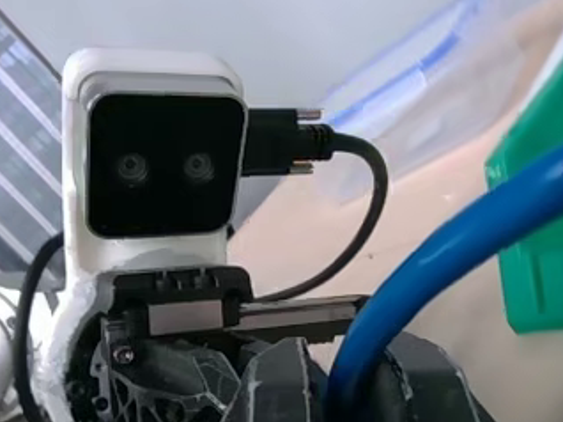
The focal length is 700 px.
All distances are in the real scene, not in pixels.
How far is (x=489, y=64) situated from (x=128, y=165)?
0.358 m

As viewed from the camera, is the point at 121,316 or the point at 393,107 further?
the point at 393,107

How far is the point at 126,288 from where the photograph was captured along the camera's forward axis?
0.176 m

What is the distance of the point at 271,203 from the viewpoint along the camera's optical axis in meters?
0.732

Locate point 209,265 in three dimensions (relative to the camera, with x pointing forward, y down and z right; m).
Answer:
(0.197, 0.015, -0.020)

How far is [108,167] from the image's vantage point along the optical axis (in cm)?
17.9

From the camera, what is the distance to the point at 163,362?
0.535ft

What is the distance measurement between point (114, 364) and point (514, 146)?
0.153 m

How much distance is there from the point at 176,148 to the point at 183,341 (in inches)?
1.96

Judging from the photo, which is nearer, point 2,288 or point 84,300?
point 84,300

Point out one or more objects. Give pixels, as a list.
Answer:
- cable (560,174)

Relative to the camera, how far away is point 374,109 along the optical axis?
1.638 feet

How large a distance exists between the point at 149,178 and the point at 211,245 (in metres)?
0.029

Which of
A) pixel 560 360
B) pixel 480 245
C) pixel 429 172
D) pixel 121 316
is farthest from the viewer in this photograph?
pixel 429 172

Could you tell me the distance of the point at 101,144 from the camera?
0.575 ft

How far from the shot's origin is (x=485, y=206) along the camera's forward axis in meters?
0.065

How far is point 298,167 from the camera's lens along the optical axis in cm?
22.0

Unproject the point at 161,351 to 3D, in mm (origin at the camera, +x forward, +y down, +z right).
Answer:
(166, 34, -29)
